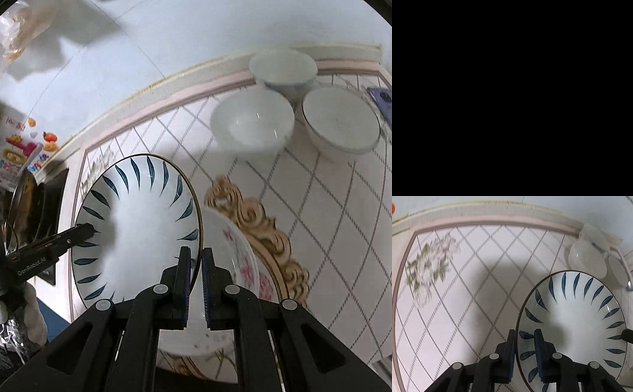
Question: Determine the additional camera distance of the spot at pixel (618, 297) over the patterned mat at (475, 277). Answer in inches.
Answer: 2.6 in.

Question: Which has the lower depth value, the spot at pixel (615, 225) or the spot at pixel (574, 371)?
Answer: The spot at pixel (574, 371).

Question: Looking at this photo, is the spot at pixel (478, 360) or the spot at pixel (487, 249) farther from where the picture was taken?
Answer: The spot at pixel (487, 249).

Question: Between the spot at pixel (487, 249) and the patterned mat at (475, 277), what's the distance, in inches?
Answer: 3.1 in.

